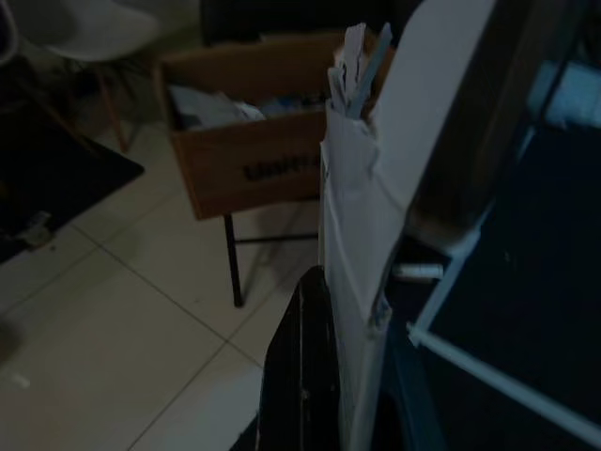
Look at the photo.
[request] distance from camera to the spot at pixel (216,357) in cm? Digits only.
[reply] 90.3
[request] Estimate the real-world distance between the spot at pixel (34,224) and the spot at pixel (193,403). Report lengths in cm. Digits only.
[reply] 76.5
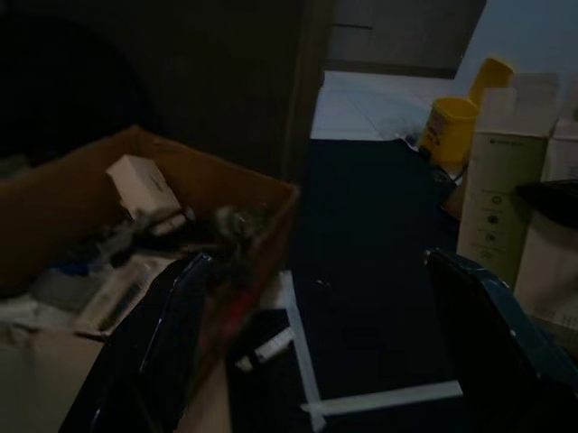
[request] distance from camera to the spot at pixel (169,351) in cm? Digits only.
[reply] 7.3
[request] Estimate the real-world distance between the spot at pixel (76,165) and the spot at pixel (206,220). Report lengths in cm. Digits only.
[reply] 19.6
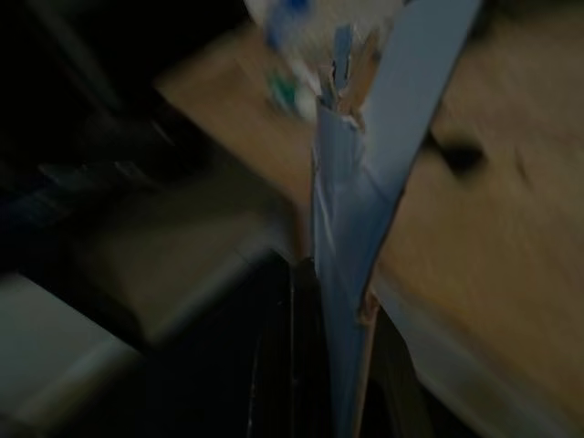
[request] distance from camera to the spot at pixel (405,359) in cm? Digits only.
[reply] 6.8
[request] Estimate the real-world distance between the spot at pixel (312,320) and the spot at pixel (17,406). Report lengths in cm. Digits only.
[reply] 115.9
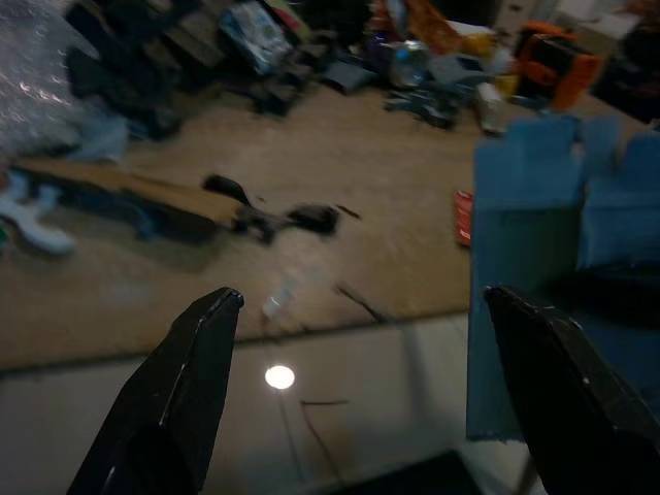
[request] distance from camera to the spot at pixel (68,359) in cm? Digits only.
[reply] 21.4
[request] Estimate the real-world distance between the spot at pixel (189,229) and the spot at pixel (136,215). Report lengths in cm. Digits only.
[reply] 3.7
